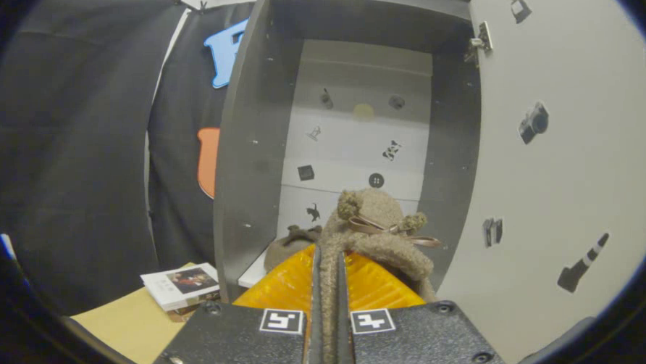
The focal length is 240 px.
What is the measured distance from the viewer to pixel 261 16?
25.9cm

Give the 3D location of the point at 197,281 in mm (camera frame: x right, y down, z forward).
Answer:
(-338, 318, 527)

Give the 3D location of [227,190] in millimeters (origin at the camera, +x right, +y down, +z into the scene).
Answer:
(-127, 15, 301)

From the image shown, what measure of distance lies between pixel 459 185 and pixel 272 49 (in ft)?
1.317

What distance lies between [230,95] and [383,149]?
1.195ft

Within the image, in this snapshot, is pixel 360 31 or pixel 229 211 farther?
pixel 360 31

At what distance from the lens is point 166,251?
0.819 m

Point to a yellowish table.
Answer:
(127, 325)

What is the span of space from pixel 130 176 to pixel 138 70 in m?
0.488

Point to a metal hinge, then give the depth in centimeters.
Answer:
[479,42], 22.3 centimeters

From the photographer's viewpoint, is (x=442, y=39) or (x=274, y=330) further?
(x=442, y=39)

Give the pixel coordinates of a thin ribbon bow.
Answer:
(387, 228)

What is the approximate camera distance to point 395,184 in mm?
527

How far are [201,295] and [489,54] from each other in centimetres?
79.2

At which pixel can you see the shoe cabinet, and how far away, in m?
[249, 145], 0.348 m

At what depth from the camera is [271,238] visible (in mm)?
520

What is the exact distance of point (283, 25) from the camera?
344 millimetres

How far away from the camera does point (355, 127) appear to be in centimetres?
52.4

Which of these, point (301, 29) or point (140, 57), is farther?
point (140, 57)

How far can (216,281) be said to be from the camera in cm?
55.4

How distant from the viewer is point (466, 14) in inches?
8.97

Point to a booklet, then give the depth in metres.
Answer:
(182, 284), 0.493 metres
